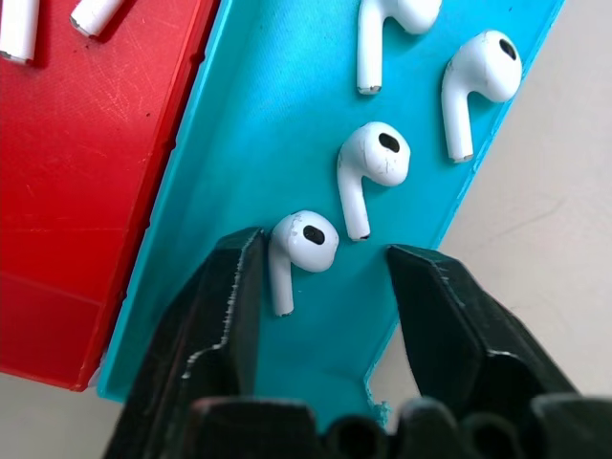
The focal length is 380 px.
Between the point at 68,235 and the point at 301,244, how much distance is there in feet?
0.19

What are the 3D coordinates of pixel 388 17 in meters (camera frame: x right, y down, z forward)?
(0.022, -0.053, 0.094)

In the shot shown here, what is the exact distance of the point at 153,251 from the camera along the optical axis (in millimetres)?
82

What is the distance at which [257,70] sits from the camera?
3.61 inches

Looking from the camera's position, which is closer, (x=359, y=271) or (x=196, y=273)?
(x=196, y=273)

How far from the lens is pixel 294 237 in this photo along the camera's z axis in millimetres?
92

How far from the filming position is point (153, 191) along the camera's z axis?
0.08 meters

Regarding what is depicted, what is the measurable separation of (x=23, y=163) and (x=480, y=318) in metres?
0.11

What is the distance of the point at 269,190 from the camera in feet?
0.32

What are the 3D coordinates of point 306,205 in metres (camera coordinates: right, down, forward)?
(0.001, -0.006, 0.099)

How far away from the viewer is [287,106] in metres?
0.10

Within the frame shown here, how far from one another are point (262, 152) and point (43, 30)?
0.06m

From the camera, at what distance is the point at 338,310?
0.350 feet

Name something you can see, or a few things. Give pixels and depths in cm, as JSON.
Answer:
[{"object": "teal tray", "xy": [250, 143], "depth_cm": 9.6}]

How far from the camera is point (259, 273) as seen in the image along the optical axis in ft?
0.30

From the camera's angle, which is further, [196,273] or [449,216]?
[449,216]

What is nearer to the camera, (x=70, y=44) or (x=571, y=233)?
(x=70, y=44)

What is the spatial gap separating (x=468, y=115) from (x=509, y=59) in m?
0.01
